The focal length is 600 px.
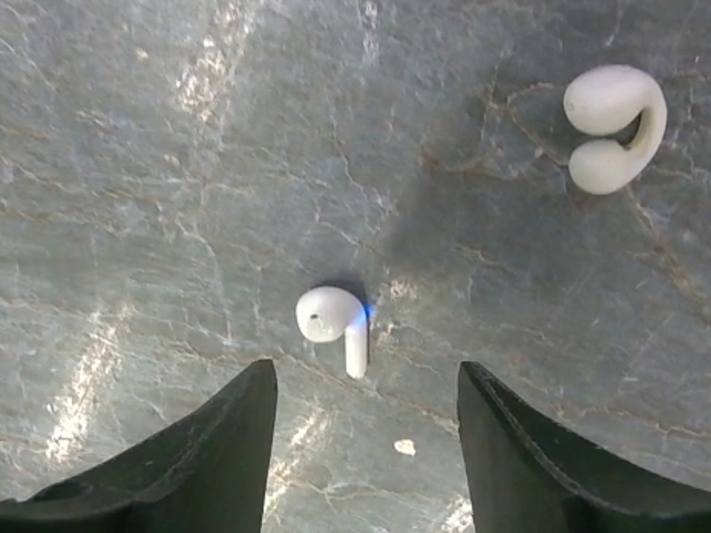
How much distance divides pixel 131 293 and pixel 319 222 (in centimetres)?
6.4

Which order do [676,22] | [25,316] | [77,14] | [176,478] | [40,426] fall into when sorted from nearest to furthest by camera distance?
1. [176,478]
2. [676,22]
3. [77,14]
4. [25,316]
5. [40,426]

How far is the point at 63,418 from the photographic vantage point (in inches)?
8.21

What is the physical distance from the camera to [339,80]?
146 millimetres

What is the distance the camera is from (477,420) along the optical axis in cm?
11.9

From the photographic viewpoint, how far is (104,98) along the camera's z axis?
0.16 m

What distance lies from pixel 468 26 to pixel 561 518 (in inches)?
4.28

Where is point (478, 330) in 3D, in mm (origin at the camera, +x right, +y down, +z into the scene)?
(35, 18, 169)

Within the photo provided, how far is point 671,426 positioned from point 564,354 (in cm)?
4.1

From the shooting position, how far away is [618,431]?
0.18 m

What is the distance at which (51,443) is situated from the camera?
0.21 m

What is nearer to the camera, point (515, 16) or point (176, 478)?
point (176, 478)

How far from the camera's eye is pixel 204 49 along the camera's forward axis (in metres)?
0.15

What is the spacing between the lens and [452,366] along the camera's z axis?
17.5cm

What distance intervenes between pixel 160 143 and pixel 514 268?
99 mm

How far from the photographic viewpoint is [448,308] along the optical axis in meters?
0.17

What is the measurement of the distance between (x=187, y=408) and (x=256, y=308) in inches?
1.90

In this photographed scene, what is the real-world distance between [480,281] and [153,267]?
0.09m

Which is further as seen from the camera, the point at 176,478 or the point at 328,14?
the point at 328,14

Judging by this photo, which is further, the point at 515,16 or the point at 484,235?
the point at 484,235

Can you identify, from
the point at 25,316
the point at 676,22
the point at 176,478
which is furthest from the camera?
the point at 25,316

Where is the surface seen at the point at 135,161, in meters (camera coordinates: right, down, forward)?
(-0.059, -0.028, 0.163)

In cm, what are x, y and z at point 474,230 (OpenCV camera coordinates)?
(3.1, -0.9, 15.6)
